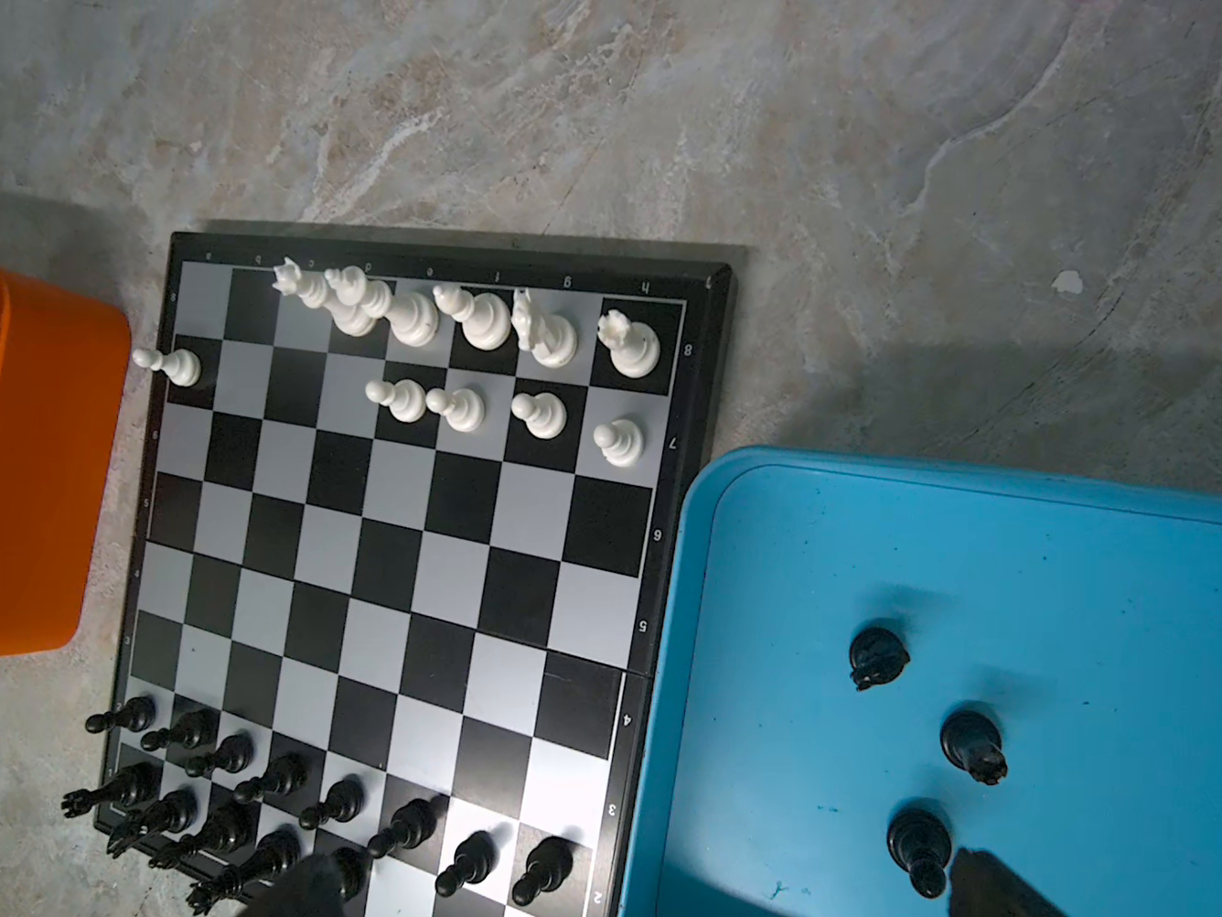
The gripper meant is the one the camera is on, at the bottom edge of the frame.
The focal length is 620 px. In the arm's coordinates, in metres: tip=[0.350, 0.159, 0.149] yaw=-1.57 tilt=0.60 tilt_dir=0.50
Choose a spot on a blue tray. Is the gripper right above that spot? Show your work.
Blue tray: pixel (1070, 583)
Going straight down, the gripper lands at: (749, 702)
Error right in the picture ≈ 0.102 m
Error up in the picture ≈ 0.041 m
Picture right, in the arm's axes = (cos(yaw), sin(yaw)) = (cos(-1.57), sin(-1.57)) = (0.001, -1.000)
Picture up, in the arm's axes = (-sin(yaw), cos(yaw)) = (1.000, 0.001)
Move = error right × picture right + error up × picture up = 0.102 × (0.001, -1.000) + 0.041 × (1.000, 0.001) = (0.041, -0.102) m
New position = tip + move = (0.350, 0.159) + (0.041, -0.102) = (0.391, 0.057) m
Distance to move = √(0.041² + (-0.102)²) = 0.110 m
Lined up (within 0.02 m)? 0.110 ≥ 0.02, so no
